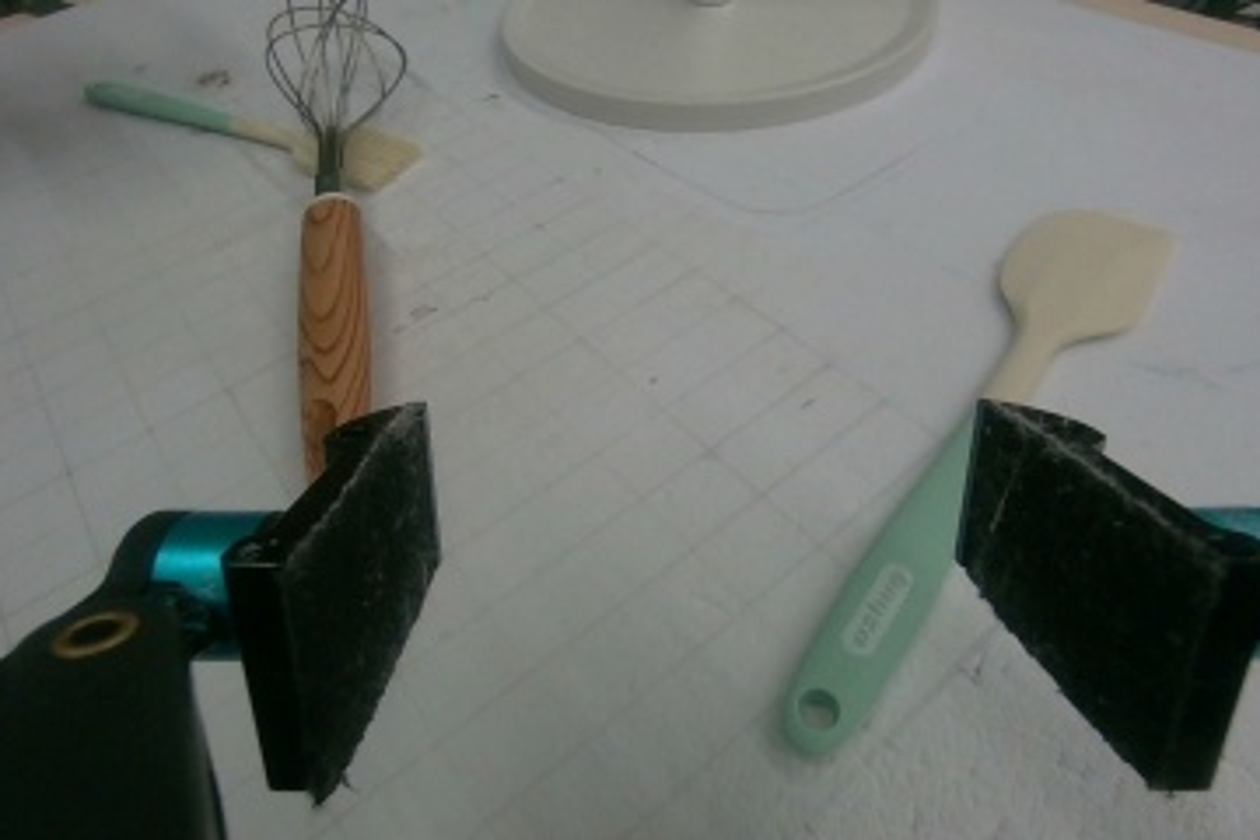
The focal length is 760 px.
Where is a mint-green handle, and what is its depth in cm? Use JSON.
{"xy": [883, 603], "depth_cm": 16.9}
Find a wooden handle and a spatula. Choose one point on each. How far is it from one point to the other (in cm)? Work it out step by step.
Wooden handle: at (334, 285), depth ≈ 23.2 cm
Spatula: at (1086, 260), depth ≈ 24.1 cm
Gap across the image ≈ 23.6 cm
Depth gap = 24.1 − 23.2 = 0.9 cm
Distance = √(gap across the image² + depth gap²) = √(23.6² + 0.9²) = 23.6 cm
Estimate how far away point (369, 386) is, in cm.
21.4
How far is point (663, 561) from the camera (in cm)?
18.4
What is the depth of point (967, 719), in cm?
15.5
